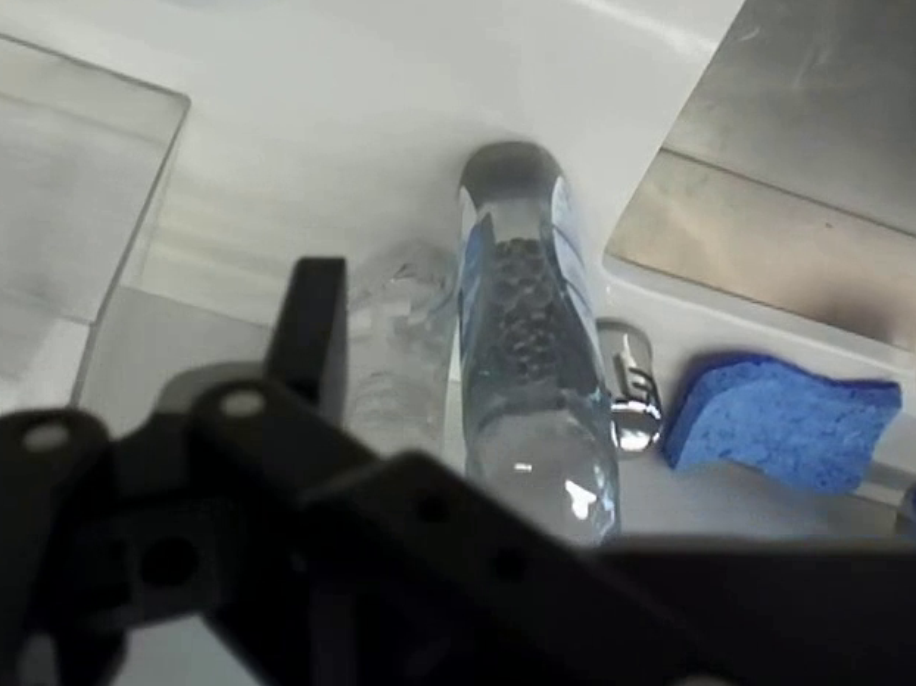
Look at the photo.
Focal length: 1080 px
Range to the bottle at (535, 396)?
(a) 9.8 inches (b) 14.1 inches

b

What's the end-to-end length of the blue sponge at (776, 418)?
(a) 4.2 inches (b) 8.6 inches (c) 6.0 inches

a

How far from the camera would you say the blue sponge at (776, 418) is?
(a) 21.8 inches (b) 36.7 inches (c) 104.0 inches (d) 61.8 inches

a

